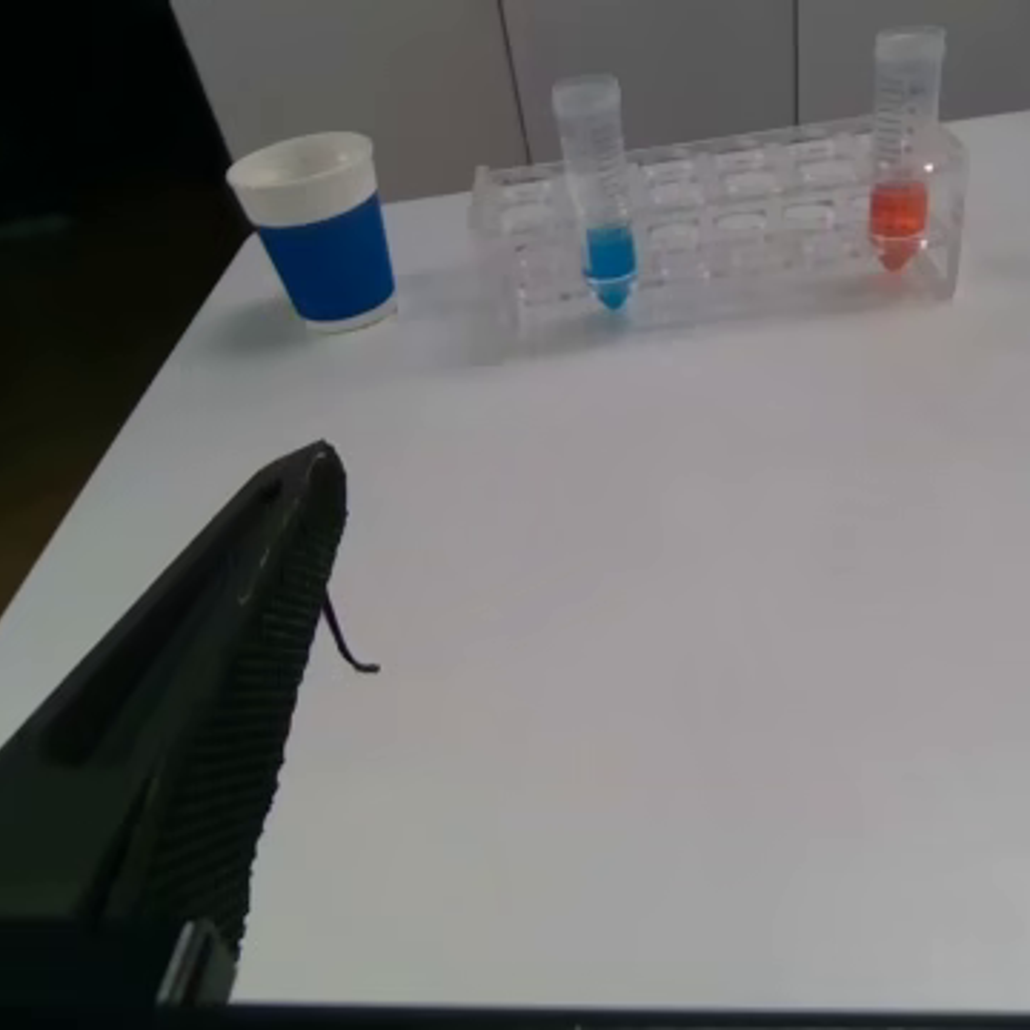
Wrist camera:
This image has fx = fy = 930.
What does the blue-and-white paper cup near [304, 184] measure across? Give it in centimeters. I'd put it at 6.4 cm.
